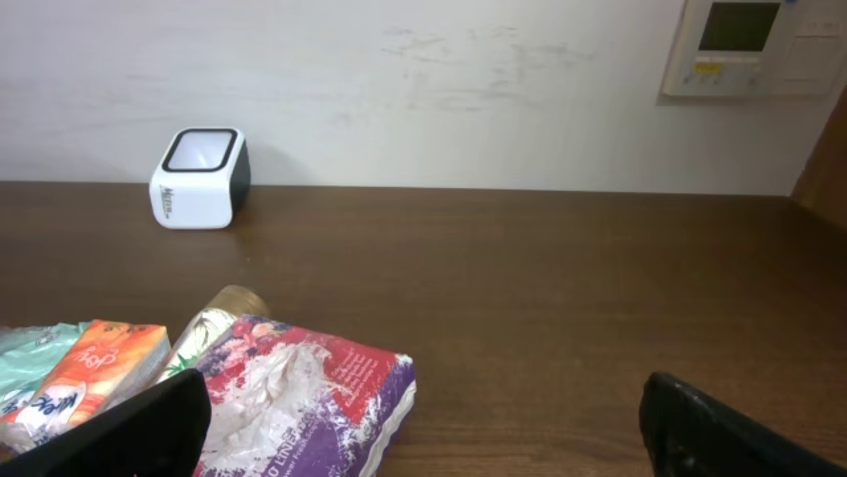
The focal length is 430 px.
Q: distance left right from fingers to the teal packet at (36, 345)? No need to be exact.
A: To line the gripper up with the teal packet at (36, 345), it needs to move 25 cm left.
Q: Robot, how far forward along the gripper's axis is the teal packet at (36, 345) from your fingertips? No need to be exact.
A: Depth-wise, along the approach, the teal packet at (36, 345) lies in front of the fingers by 15 cm.
